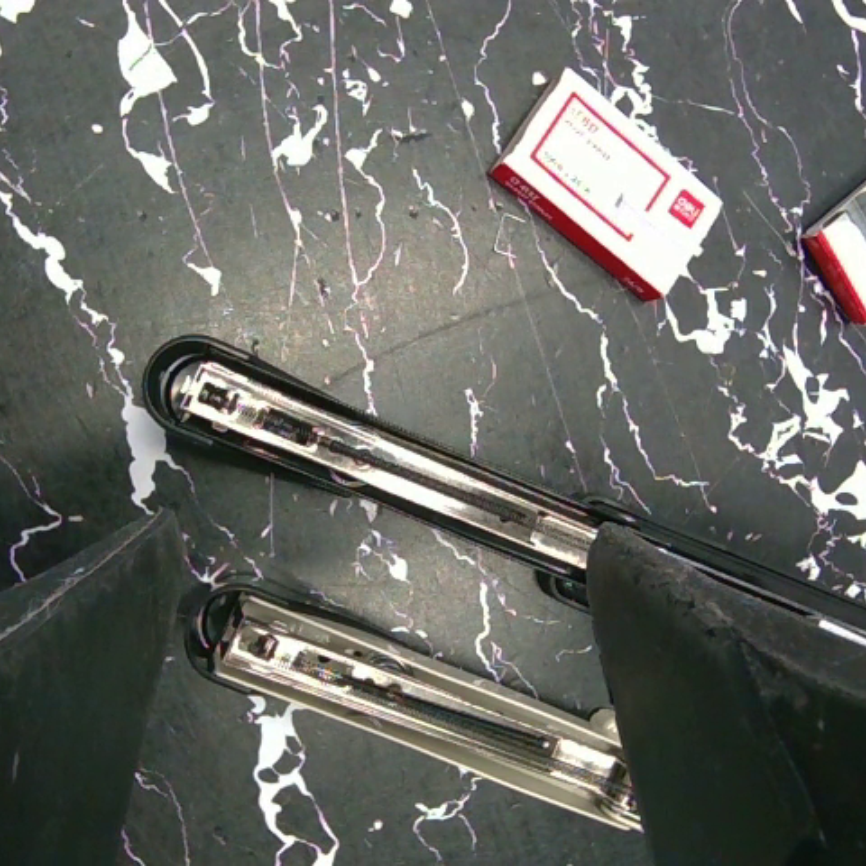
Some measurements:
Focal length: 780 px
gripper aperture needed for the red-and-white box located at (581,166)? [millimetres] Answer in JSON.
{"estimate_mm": 42}
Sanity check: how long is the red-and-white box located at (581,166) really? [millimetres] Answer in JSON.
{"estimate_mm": 69}
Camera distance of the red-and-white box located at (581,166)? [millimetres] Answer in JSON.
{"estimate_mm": 242}
